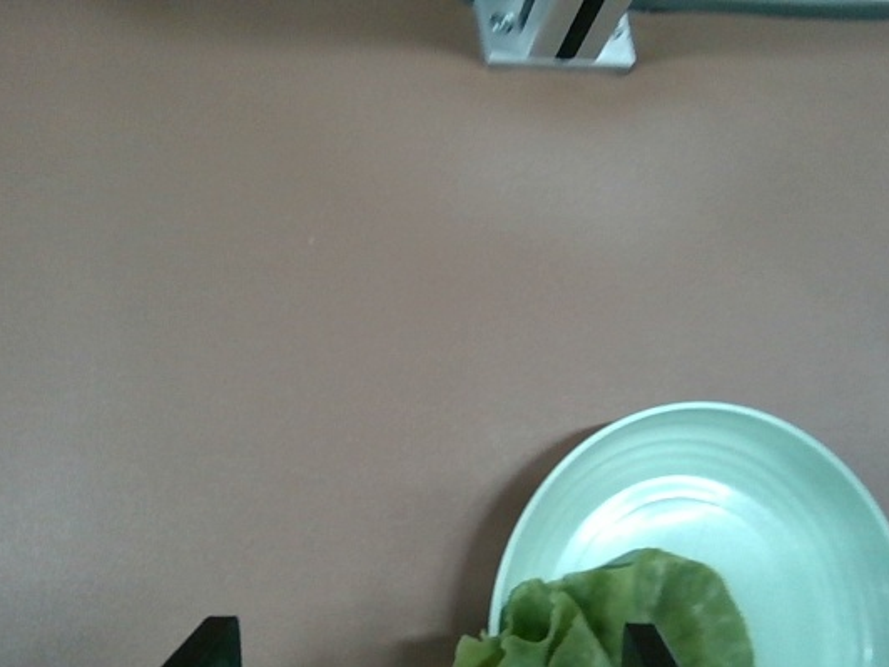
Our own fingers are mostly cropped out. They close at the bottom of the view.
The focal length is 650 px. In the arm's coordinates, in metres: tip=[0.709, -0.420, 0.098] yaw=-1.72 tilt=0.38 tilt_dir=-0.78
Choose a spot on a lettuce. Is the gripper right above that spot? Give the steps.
Lettuce: pixel (555, 651)
Going straight down, the gripper lands at: (392, 617)
Error right in the image ≈ 0.062 m
Error up in the image ≈ -0.013 m
Image right, in the arm's axes = (cos(yaw), sin(yaw)) = (cos(-1.72), sin(-1.72)) = (-0.149, -0.989)
Image up, in the arm's axes = (-sin(yaw), cos(yaw)) = (0.989, -0.149)
Move = error right × image right + error up × image up = 0.062 × (-0.149, -0.989) + (-0.013) × (0.989, -0.149) = (-0.022, -0.059) m
New position = tip + move = (0.709, -0.420) + (-0.022, -0.059) = (0.687, -0.479) m
Distance to move = √((-0.022)² + (-0.059)²) = 0.063 m
Lined up (within 0.02 m)? 0.063 ≥ 0.02, so no
